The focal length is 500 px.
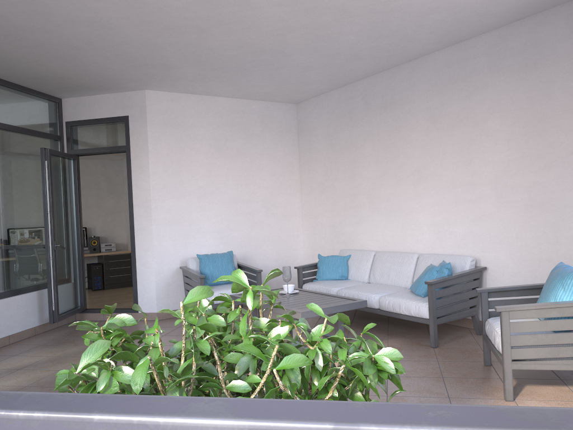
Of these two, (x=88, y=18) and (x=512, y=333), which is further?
(x=88, y=18)

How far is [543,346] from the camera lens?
3.16 m

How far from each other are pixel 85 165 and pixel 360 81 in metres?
6.62

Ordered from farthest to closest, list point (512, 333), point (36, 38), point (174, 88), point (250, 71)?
point (174, 88) > point (250, 71) > point (36, 38) > point (512, 333)

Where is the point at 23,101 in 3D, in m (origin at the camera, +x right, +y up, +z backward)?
(-3.09, 1.33, -5.81)

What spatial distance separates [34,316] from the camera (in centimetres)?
574

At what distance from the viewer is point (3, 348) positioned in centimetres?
519

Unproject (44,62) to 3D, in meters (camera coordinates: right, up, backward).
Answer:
(-2.43, 1.53, -4.99)

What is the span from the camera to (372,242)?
621cm

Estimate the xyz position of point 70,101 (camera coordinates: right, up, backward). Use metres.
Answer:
(-2.81, 1.48, -6.45)

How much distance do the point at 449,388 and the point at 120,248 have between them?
872 centimetres

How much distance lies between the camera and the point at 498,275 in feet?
15.6

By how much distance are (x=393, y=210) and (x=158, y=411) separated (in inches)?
222

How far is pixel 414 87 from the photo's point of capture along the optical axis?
5.53m

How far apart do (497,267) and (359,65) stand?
2649 millimetres

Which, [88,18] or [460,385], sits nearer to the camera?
[460,385]

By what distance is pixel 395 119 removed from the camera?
5.79 m

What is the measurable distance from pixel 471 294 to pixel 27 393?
473cm

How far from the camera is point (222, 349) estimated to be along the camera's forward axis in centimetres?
103

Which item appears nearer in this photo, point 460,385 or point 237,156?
point 460,385

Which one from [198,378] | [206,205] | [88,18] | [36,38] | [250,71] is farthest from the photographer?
[206,205]

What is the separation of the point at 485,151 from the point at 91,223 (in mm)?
8283

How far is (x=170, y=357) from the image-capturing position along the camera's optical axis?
934mm
